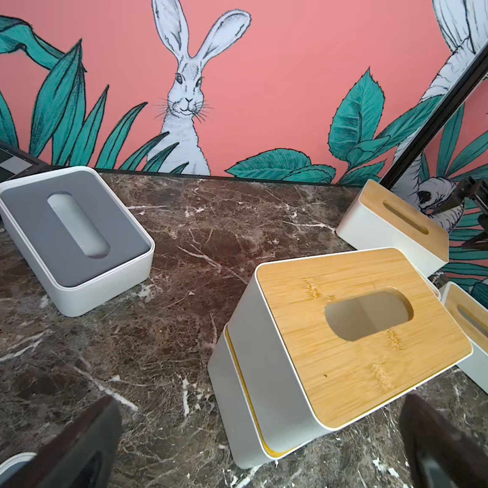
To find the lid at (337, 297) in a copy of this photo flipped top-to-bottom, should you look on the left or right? right
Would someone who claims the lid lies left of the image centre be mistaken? yes
